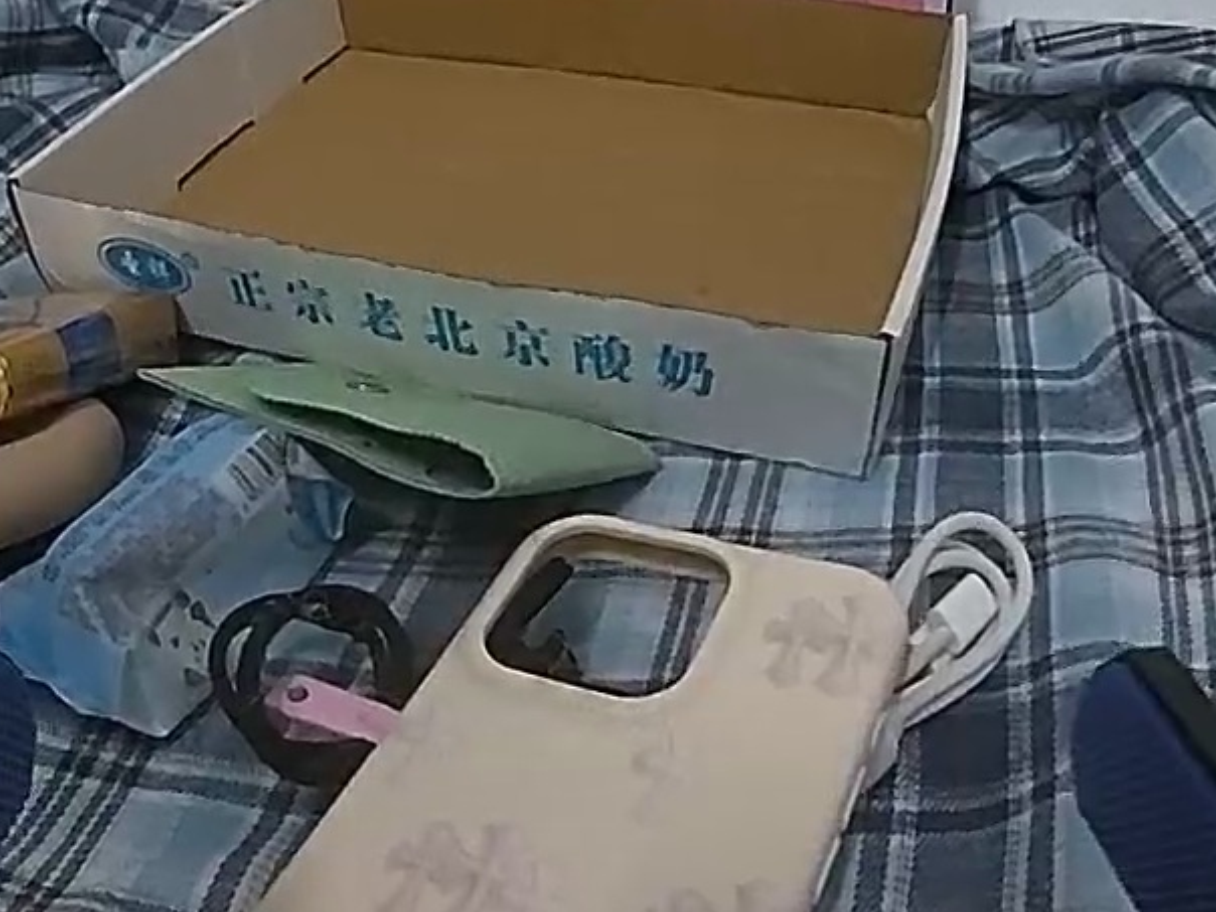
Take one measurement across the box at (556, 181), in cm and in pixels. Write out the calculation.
True size ≈ 25.2 cm
Edges: (106, 101), (931, 249)
Apparent size = √((931 − 106)² + (249 − 101)²) = 838 px
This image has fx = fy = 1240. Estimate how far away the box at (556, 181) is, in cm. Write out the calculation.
Distance from the camera = focal length × true size ÷ apparent size = 1240 × 25.2 ÷ 838 = 37.3 cm
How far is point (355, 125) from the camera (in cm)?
42.3
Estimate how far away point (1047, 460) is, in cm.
26.6
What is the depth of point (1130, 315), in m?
0.29
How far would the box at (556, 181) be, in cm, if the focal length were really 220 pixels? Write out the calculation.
Distance from the camera = focal length × true size ÷ apparent size = 220 × 25.2 ÷ 838 = 6.6 cm
